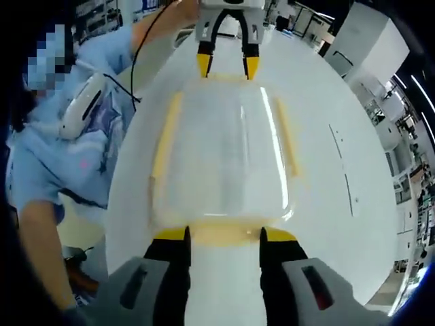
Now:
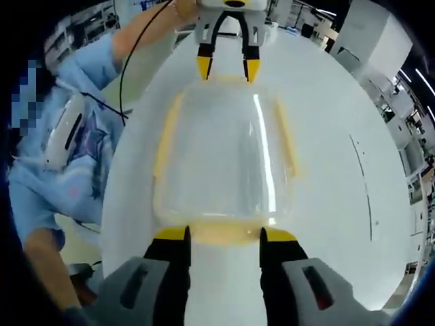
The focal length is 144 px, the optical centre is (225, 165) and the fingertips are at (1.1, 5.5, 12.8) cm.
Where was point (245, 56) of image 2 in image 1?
[244, 54]
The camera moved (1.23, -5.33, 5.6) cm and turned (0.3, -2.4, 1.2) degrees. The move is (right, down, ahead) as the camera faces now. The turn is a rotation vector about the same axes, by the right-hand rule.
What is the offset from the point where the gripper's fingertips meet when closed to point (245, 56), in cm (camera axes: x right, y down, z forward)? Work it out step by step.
Match in image 1: (244, 54)
Lens distortion: too large to triangulate
Depth by eye ~ 16.5 cm
Right of the camera ~ 2.8 cm
Down from the camera ~ -16.2 cm
Offset = (right, down, depth) - fingertips = (2.8, -16.2, 16.5) - (1.1, 5.5, 12.8) = (1.7, -21.7, 3.7) cm
If I closed now, would that point be between the fingertips? no
